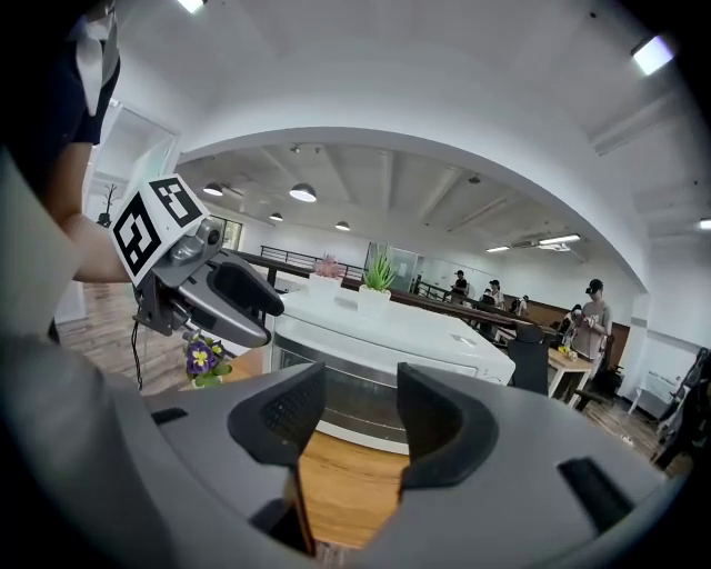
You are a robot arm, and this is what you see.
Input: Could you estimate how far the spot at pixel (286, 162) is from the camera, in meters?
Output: 3.249 meters
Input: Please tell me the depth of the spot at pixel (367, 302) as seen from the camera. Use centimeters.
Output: 26.6 centimeters
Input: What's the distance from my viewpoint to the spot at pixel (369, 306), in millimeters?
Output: 266 millimeters
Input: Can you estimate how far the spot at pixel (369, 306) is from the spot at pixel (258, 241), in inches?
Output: 280.8 inches
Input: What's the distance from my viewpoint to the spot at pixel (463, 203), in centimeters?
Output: 360.9 centimeters
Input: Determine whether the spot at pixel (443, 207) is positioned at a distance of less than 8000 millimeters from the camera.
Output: yep
